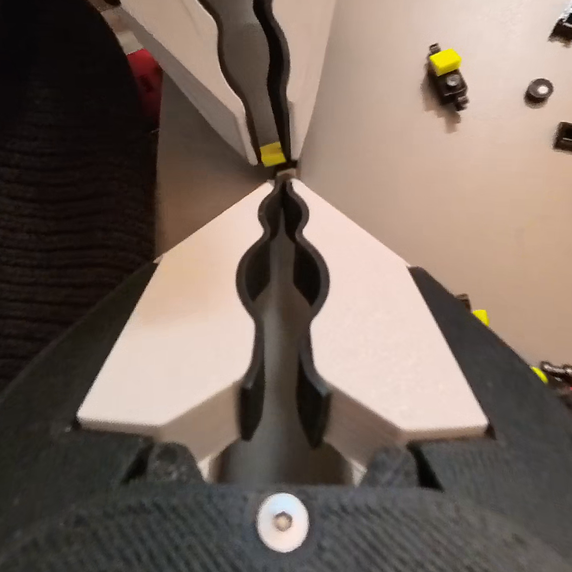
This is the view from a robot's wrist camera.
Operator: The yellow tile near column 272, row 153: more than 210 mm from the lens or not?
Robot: no
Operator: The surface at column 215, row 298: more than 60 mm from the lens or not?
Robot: yes
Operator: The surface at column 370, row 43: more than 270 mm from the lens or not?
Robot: no
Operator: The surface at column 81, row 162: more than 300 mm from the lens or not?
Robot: no
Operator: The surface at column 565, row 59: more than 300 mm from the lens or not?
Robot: no
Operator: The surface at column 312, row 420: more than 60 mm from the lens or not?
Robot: yes
